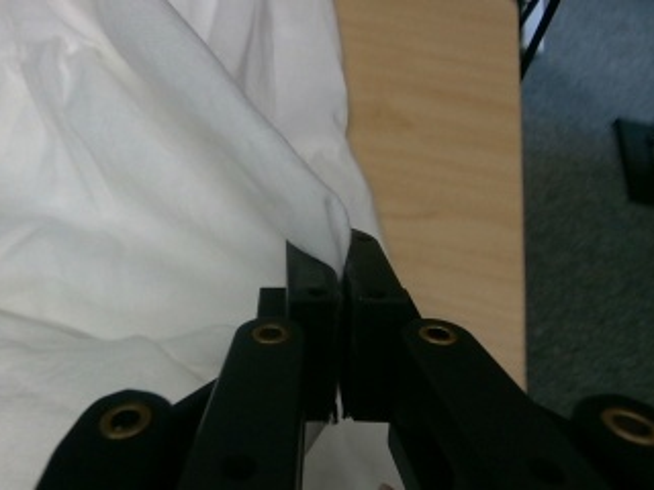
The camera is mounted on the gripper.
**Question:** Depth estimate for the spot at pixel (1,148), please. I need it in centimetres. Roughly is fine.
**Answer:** Estimated at 19 centimetres.

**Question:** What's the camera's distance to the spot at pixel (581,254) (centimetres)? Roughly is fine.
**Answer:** Around 100 centimetres.

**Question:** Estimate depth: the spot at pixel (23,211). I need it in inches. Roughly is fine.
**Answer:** Depth: 7 inches.

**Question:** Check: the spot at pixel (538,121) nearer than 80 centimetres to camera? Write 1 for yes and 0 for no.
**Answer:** 0

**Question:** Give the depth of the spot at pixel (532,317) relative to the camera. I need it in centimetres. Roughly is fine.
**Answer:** Looks like 90 centimetres.

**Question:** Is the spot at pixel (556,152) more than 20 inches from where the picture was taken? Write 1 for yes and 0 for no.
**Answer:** 1

